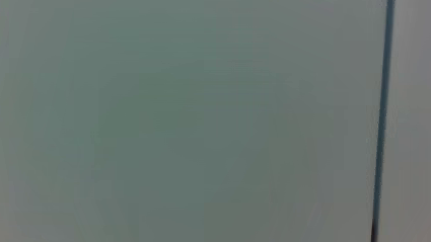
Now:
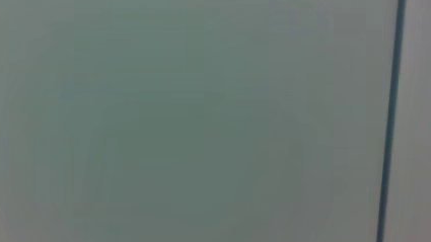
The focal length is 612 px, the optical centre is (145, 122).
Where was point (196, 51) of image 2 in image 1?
[183, 90]
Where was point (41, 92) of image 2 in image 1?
[36, 133]
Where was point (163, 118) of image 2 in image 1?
[155, 155]
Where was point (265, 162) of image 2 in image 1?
[254, 195]
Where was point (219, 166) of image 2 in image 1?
[210, 199]
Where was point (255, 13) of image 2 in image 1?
[238, 53]
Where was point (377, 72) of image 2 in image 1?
[358, 106]
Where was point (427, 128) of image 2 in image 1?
[408, 158]
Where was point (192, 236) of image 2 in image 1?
out of view
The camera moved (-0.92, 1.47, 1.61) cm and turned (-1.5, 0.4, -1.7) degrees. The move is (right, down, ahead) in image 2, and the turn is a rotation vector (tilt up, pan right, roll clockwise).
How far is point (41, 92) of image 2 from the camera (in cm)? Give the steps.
Match in image 1: (36, 133)
Lens distortion: small
Corrected for the turn = (36, 133) rotated by (1.5, -0.4, 1.7) degrees = (32, 114)
Disparity in y = 114 - 92 = 22 px
Pixels from centre = 114 - 122 = -8 px
Depth = (focal length · move down - pixels from centre · move ahead) / disparity = (612 · 1.47 - (-8) · 1.61) / 22 = (899.64 - (-12.88)) / 22 = 912.52 / 22 = 41.5 cm
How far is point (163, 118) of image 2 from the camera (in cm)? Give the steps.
Match in image 1: (155, 155)
Lens distortion: small
Corrected for the turn = (155, 155) rotated by (1.5, -0.4, 1.7) degrees = (150, 139)
Disparity in y = 139 - 118 = 21 px
Pixels from centre = 139 - 122 = 17 px
Depth = (focal length · move down - pixels from centre · move ahead) / disparity = (612 · 1.47 - 17 · 1.61) / 21 = (899.64 - 27.37) / 21 = 872.27 / 21 = 41.5 cm
